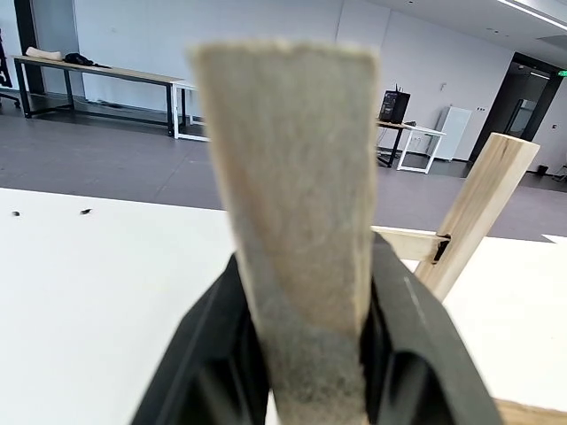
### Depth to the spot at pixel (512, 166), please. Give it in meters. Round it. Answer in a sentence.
The distance from the camera to the spot at pixel (512, 166) is 0.21 m.

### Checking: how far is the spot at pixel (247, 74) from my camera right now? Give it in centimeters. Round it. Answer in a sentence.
The estimated depth of the spot at pixel (247, 74) from the camera is 5 cm.

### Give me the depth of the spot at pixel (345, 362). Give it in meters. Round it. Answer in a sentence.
The camera is separated from the spot at pixel (345, 362) by 0.06 m.

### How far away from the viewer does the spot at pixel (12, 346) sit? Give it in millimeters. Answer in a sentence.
The range from the camera to the spot at pixel (12, 346) is 234 mm.

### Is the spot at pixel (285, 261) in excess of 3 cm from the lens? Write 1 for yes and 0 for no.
1

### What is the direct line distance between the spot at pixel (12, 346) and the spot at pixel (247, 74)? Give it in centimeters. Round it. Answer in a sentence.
Measured point to point, the spot at pixel (12, 346) and the spot at pixel (247, 74) are 33 cm apart.

